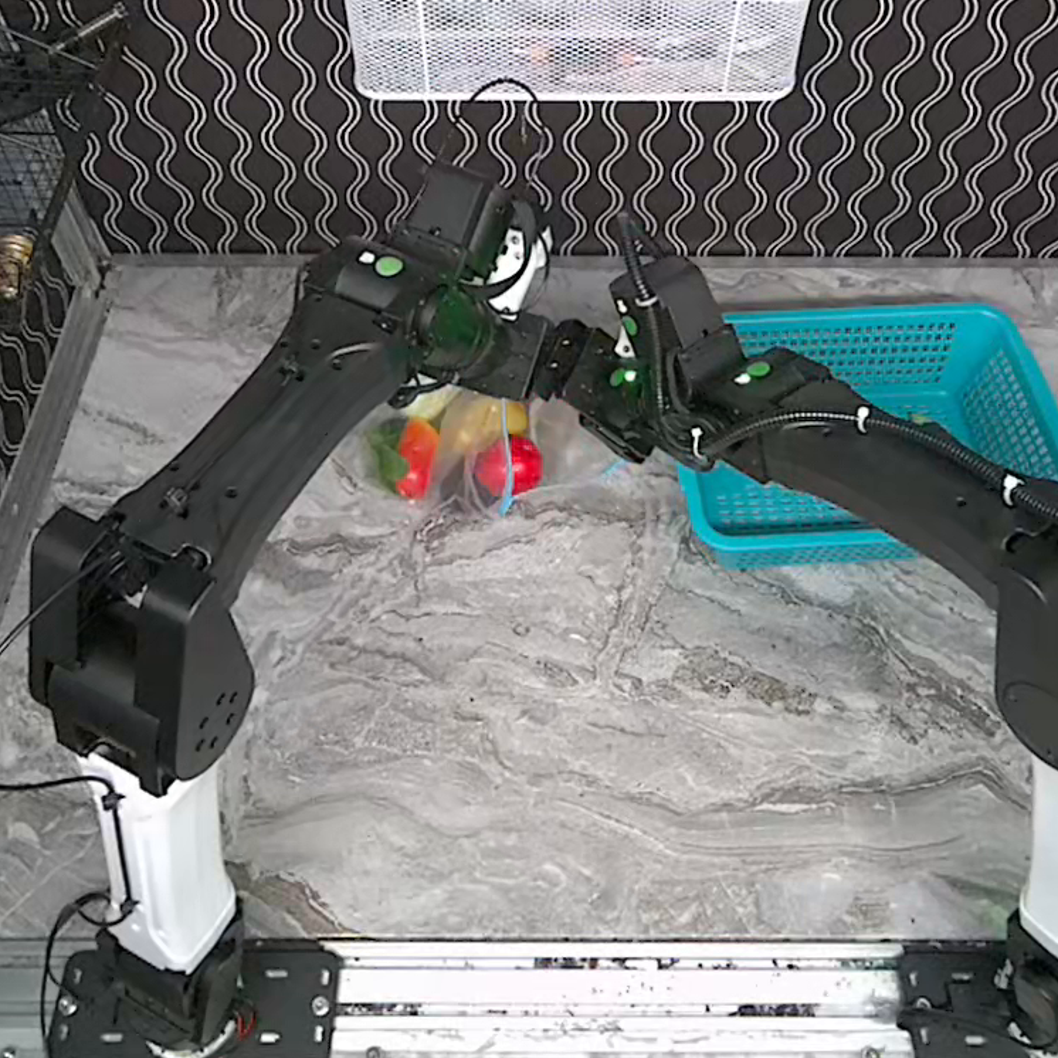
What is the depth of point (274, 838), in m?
0.843
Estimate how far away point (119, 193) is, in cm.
120.5
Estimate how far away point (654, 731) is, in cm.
89.2
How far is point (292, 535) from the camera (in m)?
1.009
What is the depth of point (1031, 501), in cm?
54.5
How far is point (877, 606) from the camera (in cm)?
95.9
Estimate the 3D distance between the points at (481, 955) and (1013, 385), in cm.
69.1
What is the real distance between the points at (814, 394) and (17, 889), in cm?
70.7
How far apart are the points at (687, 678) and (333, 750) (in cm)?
30.6
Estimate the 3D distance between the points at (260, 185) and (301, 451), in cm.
72.3
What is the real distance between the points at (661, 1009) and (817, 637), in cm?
32.7
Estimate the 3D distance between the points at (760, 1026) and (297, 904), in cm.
35.3
